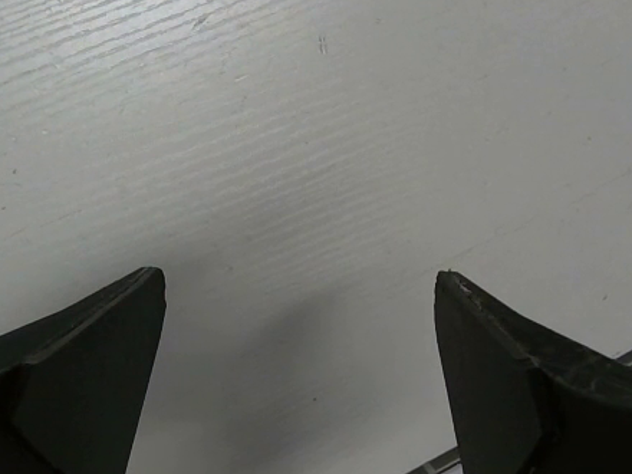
Q: Identify the one closer to the camera: the spot at pixel 28,427 or the spot at pixel 109,105. Format: JSON
A: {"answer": "spot at pixel 28,427"}
Q: Identify the one closer to the camera: the spot at pixel 354,362 or the spot at pixel 445,287. Format: JSON
A: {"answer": "spot at pixel 445,287"}
Q: Identify the one closer to the camera: the spot at pixel 489,5 or the spot at pixel 75,131. Format: JSON
A: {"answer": "spot at pixel 75,131"}
Q: Tell me the distance between the camera and the spot at pixel 135,204. (in centimetres) A rough figure will do. Format: JSON
A: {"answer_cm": 22}
